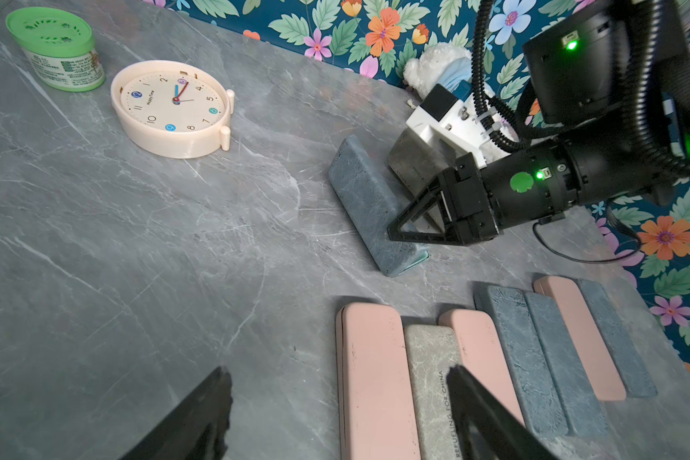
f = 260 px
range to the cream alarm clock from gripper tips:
363 mm
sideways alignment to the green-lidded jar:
Left: 319 mm
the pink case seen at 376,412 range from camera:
238 mm
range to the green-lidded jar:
287 mm
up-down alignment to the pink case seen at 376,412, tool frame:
Down: 158 mm
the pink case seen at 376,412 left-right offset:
Right: 28 mm
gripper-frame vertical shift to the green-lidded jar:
Up: 137 mm
